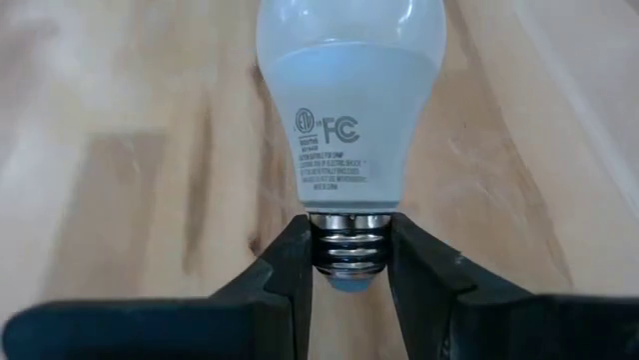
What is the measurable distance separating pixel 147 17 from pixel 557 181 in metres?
0.268

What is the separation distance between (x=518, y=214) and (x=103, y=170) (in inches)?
7.85

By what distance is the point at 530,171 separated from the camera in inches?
5.99

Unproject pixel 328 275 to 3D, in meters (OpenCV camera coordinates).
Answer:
(0.003, 0.028, 0.098)

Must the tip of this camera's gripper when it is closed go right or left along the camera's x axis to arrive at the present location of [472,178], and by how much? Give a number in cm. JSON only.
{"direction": "right", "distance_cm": 6.1}

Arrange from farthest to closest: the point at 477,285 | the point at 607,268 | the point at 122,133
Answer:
1. the point at 122,133
2. the point at 607,268
3. the point at 477,285

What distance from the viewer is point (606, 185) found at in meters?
0.147

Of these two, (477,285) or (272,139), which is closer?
(477,285)

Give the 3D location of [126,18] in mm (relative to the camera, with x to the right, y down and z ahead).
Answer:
(-135, -114, 225)

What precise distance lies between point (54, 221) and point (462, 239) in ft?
0.610

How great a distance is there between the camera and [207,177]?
158mm

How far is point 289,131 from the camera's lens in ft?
0.328

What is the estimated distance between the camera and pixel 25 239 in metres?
0.147

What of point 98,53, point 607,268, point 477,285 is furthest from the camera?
point 98,53

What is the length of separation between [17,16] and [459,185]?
12.42 inches

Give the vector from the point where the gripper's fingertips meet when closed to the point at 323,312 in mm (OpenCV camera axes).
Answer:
(-9, 32, 17)

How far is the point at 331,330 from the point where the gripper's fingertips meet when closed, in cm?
4.1

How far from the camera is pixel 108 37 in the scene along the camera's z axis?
0.709 ft

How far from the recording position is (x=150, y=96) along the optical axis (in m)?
0.187

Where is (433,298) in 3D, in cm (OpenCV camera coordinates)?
(2.5, 2.5, 6.9)

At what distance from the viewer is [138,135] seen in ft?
0.569

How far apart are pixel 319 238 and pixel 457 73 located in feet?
0.465

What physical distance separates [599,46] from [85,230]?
0.296 metres

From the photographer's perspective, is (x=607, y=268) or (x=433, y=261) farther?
(x=607, y=268)

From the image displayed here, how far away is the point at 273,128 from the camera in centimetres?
17.1

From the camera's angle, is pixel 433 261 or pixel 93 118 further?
pixel 93 118

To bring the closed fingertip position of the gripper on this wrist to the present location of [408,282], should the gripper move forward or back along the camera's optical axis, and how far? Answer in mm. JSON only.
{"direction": "back", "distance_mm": 27}
